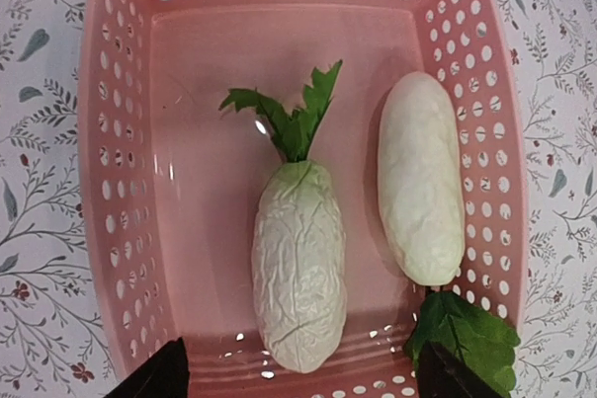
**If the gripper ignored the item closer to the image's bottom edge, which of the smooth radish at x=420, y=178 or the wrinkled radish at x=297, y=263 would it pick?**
the smooth radish

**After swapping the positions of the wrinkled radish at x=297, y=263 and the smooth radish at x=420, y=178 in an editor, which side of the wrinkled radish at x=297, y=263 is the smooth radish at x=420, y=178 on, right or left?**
left

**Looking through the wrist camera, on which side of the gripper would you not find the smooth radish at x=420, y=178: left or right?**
left

